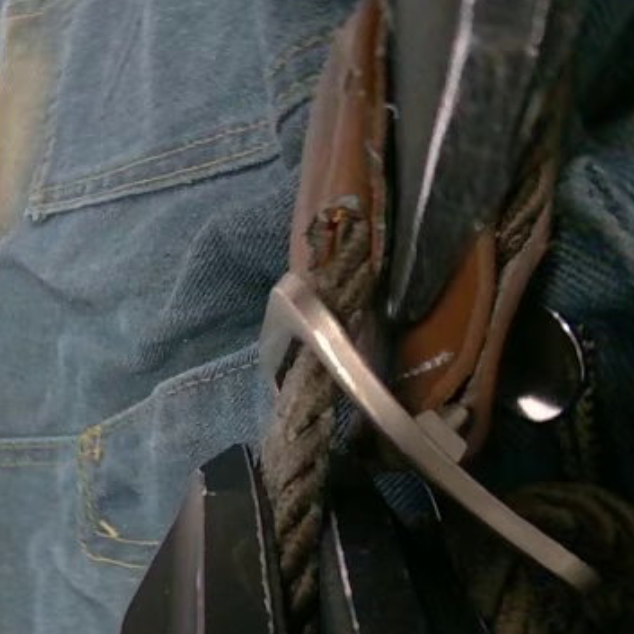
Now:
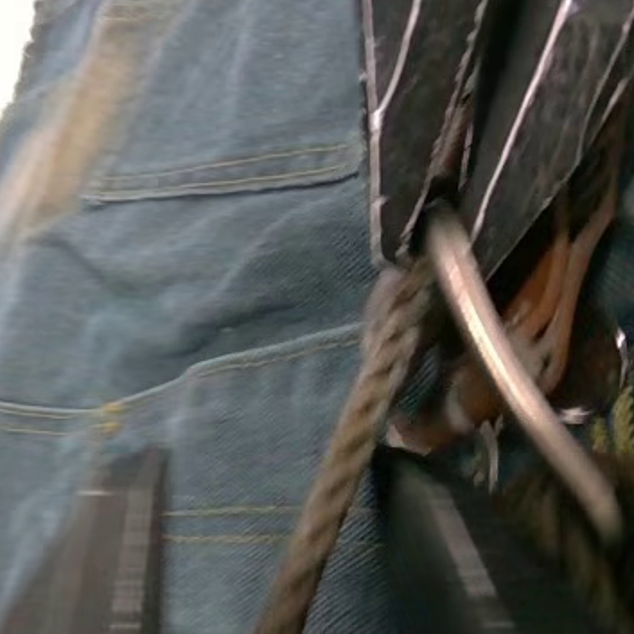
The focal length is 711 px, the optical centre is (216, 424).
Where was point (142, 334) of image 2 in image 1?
[107, 354]
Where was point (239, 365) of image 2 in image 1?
[201, 380]
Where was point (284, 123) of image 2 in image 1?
[202, 104]
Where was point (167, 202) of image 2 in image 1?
[106, 207]
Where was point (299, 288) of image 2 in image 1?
[245, 288]
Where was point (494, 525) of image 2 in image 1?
on the gripper
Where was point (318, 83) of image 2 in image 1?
[228, 55]
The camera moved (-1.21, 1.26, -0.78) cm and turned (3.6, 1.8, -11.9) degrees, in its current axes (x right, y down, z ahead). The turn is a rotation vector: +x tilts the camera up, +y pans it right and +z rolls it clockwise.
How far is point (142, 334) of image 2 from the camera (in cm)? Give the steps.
Match in image 1: (107, 354)
Lens distortion: small
With the camera's turn undone = (107, 354) rotated by (-3.6, -1.8, 11.9) degrees = (97, 375)
Parallax in x = 97 - 142 = -45 px
Pixels from centre = 97 - 216 = -119 px
Depth = (focal length * move right - pixels from centre * move ahead) / parallax = (711 * (-1.21) - (-119) * (-0.78)) / (-45) = (-860.31 - 92.82) / (-45) = -953.13 / (-45) = 21.2 cm
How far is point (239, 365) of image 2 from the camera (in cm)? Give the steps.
Match in image 1: (201, 380)
Lens distortion: small
With the camera's turn undone = (201, 380) rotated by (-3.6, -1.8, 11.9) degrees = (184, 420)
Parallax in x = 184 - 239 = -55 px
Pixels from centre = 184 - 216 = -32 px
Depth = (focal length * move right - pixels from centre * move ahead) / parallax = (711 * (-1.21) - (-32) * (-0.78)) / (-55) = (-860.31 - 24.96) / (-55) = -885.27 / (-55) = 16.1 cm
